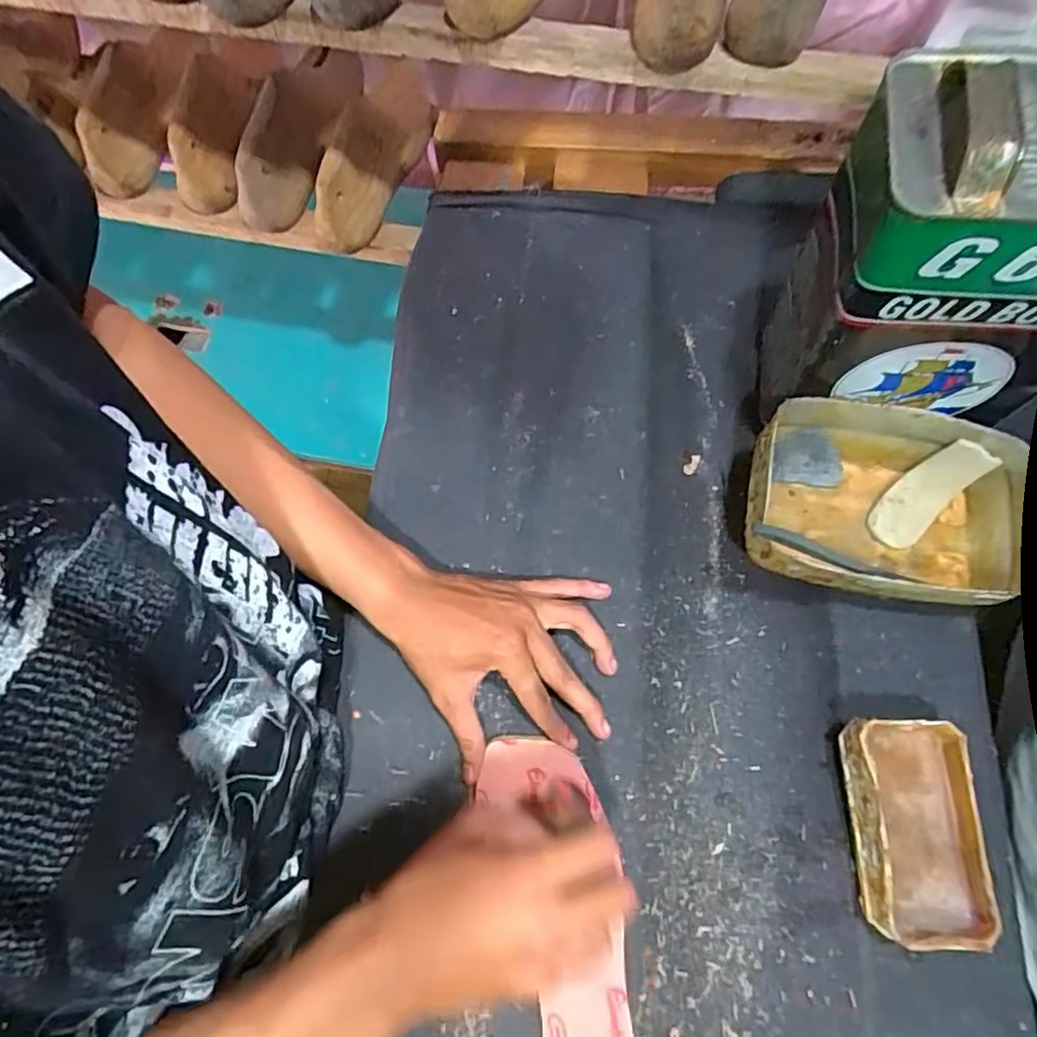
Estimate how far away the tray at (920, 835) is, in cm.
40.9
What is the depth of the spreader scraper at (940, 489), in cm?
47.8
